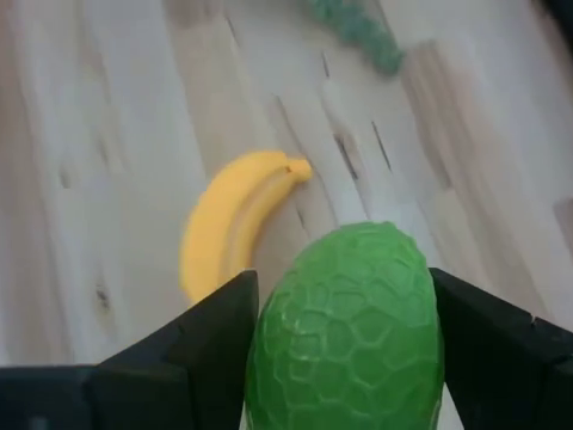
* **range to the spot at (145,385):** 4.7cm
* **depth at the spot at (540,194):** 20.6cm
* **range to the spot at (59,172):** 23.4cm
* **lens-to-spot at (401,102) distance:** 22.4cm
* **the spot at (326,294) vs the spot at (0,202) nearer:** The spot at (326,294)
* **measured depth of the spot at (42,256):** 22.5cm
